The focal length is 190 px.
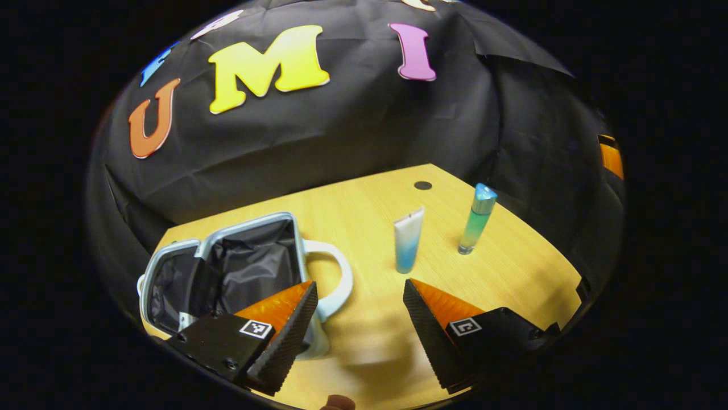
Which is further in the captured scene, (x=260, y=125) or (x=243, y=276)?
(x=260, y=125)

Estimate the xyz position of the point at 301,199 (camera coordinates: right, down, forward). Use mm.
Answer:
(-177, -30, 507)

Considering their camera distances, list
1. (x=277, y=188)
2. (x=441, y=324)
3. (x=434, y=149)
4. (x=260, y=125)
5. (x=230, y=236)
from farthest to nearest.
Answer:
(x=434, y=149) → (x=277, y=188) → (x=260, y=125) → (x=230, y=236) → (x=441, y=324)

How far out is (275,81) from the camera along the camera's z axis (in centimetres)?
32.8

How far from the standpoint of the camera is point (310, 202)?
48.8 centimetres

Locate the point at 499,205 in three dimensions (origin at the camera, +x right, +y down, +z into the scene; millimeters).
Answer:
(371, -7, 395)

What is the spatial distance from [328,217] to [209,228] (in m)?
0.40

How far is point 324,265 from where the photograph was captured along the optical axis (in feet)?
0.99

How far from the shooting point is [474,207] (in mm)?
227

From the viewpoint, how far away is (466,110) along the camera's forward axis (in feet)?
1.76

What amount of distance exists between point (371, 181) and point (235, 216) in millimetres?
447

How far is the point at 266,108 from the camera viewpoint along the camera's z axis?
0.37 metres

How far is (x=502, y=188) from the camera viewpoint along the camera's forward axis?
2.181 ft

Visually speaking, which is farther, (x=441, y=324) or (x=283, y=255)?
(x=283, y=255)

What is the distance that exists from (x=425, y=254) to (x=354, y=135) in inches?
16.16

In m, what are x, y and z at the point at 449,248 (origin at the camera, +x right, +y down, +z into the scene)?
(0.163, 0.087, 0.310)

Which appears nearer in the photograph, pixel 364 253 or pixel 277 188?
pixel 364 253

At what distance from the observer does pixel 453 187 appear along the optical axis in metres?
0.49

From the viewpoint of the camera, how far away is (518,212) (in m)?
0.60

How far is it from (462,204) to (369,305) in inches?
13.87

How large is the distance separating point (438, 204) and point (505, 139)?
1.849 feet

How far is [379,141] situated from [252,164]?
0.39 meters

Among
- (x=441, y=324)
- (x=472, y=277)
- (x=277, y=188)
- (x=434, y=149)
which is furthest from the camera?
(x=434, y=149)
